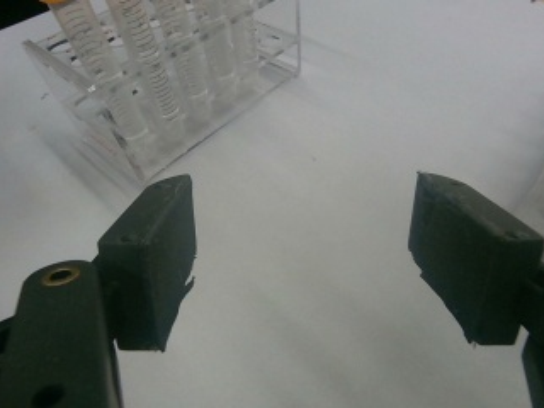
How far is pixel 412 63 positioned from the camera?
0.962 feet

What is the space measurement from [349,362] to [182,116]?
16.8cm

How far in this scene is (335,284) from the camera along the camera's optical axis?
0.608 feet

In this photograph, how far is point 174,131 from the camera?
0.234 meters

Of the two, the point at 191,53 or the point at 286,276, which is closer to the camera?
the point at 286,276

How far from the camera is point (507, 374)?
0.153 metres

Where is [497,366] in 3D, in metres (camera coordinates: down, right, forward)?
(0.070, 0.096, 0.156)

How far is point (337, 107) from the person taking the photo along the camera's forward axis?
268 mm

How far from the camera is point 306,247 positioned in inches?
7.86

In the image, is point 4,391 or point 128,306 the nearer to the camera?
point 4,391

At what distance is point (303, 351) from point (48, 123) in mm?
255

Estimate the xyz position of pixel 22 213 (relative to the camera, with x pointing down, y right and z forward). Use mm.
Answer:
(6, -156, 232)

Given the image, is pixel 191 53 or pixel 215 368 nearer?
pixel 215 368

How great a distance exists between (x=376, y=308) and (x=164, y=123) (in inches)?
6.28

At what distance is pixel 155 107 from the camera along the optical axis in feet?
0.712

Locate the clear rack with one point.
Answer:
(172,102)

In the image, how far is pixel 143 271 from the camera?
2.78 inches

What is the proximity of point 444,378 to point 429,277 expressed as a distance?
0.089 m
